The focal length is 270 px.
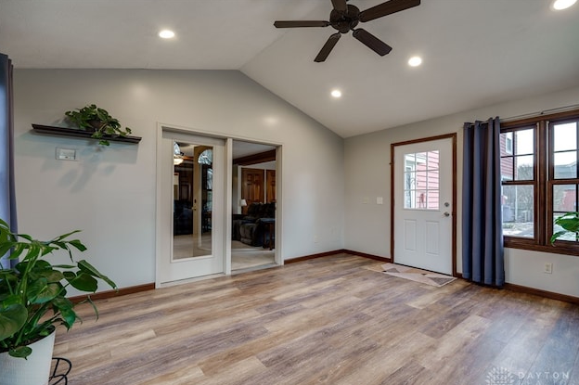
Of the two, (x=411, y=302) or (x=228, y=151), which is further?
(x=228, y=151)

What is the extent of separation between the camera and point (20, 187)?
2.69m

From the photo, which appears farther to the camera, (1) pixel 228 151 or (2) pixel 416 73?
(1) pixel 228 151

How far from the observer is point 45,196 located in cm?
281

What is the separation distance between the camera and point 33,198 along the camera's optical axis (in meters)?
2.75

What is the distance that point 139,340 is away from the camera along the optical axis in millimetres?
2233

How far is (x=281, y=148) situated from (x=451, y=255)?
3102 millimetres

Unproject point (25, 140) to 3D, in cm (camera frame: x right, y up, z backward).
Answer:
(-260, 51, -271)

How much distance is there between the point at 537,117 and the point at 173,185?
15.4 feet

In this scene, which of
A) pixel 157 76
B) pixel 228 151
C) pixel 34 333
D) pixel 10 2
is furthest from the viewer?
pixel 228 151

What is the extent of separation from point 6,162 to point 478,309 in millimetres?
4347

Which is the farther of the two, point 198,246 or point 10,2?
point 198,246

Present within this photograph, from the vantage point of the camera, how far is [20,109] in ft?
8.85

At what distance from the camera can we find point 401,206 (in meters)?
4.64

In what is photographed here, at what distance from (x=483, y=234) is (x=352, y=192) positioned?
7.72 feet

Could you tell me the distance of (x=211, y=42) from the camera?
9.82 feet

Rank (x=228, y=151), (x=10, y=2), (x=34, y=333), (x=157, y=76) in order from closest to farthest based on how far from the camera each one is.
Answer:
1. (x=34, y=333)
2. (x=10, y=2)
3. (x=157, y=76)
4. (x=228, y=151)

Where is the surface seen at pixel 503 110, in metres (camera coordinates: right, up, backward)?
(2.82, 1.08, -3.58)

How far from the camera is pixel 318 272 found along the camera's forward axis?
4189 millimetres

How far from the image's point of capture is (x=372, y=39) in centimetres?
235

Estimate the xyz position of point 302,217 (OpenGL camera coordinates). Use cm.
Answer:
(23, -45, -491)

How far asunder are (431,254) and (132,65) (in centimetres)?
484

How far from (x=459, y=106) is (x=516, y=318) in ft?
8.97
